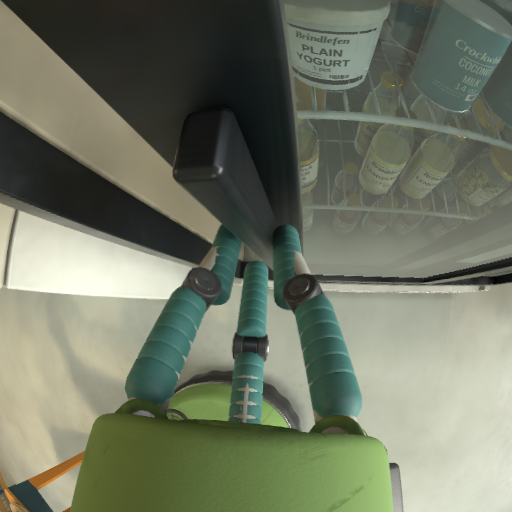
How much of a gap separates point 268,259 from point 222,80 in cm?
12.9

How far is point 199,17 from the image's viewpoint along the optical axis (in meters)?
0.030

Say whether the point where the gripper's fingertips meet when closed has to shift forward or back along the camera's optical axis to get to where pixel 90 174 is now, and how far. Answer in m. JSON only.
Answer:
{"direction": "forward", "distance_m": 0.050}

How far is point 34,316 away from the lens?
4.133ft

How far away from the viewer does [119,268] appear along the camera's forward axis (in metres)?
0.599

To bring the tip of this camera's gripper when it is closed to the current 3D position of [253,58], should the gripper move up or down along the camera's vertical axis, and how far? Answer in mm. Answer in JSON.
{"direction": "up", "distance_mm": 42}

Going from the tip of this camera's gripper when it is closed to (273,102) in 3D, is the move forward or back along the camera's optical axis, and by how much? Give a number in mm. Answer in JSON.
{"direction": "back", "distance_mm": 75}

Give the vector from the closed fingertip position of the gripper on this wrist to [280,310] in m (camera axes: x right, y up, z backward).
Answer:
(0.097, -0.214, -0.843)

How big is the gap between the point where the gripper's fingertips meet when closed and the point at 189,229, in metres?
0.280

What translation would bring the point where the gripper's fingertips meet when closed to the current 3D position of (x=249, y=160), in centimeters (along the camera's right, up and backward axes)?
(-0.2, 3.2, 5.4)

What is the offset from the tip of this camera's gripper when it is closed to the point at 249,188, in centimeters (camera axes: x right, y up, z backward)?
(-0.2, 2.3, 5.3)

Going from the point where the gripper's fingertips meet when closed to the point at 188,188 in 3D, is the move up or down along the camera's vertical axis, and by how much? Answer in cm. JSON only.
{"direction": "up", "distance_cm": 1.8}

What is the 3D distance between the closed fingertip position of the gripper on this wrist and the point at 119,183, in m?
0.177

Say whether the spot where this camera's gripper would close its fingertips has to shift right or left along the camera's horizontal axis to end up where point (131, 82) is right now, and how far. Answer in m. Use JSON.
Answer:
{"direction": "left", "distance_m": 0.030}

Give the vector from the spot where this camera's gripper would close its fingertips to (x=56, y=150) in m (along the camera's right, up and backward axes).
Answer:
(-0.154, 0.083, -0.009)

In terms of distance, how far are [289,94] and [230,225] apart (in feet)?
0.168

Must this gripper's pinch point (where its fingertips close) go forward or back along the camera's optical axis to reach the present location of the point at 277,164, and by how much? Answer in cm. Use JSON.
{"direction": "back", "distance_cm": 4.4}

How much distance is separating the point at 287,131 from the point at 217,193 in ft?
0.092

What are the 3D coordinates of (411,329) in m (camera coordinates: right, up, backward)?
(0.631, -0.298, -0.855)

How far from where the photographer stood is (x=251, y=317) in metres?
0.114
